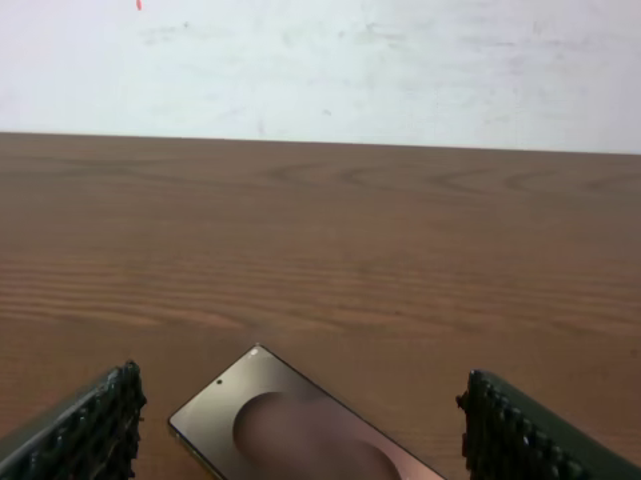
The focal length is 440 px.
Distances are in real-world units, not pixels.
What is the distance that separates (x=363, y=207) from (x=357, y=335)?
185 mm

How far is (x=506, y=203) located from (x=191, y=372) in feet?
1.267

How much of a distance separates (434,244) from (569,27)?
0.348 meters

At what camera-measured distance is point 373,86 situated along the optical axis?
565mm

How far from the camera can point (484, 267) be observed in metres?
0.395

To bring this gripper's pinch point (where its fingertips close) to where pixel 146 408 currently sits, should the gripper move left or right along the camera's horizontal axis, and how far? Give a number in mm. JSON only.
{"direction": "left", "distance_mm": 104}

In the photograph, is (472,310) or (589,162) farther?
(589,162)

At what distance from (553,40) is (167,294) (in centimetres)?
54.1

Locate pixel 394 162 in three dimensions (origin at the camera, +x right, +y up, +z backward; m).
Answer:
(0.096, 0.102, -0.567)

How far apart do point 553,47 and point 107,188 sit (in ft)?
1.848

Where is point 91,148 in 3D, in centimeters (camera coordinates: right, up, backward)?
(-29.7, 11.9, -55.5)

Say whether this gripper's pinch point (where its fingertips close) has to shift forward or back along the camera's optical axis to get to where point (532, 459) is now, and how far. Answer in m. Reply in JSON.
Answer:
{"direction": "back", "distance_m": 0.026}

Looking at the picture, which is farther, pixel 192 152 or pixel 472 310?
pixel 192 152

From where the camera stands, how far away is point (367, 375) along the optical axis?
0.291 m

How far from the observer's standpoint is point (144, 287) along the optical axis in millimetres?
348

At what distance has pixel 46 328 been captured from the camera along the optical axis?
307 millimetres

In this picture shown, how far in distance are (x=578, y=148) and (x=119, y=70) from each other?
636 millimetres

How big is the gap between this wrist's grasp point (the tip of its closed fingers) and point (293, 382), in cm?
18.5

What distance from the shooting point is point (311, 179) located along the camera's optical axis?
0.516 metres

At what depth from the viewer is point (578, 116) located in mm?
597

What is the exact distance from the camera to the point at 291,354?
302 millimetres

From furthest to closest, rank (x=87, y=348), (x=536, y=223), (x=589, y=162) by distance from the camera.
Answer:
(x=589, y=162) > (x=536, y=223) > (x=87, y=348)

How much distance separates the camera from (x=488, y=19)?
1.721 ft

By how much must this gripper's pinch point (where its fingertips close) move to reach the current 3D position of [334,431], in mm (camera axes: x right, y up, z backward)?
(10, -76, -152)

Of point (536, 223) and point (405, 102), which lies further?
point (405, 102)

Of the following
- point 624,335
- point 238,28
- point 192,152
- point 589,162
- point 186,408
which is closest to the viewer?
point 186,408

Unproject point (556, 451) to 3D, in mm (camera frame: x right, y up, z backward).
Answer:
(34, -31, -63)
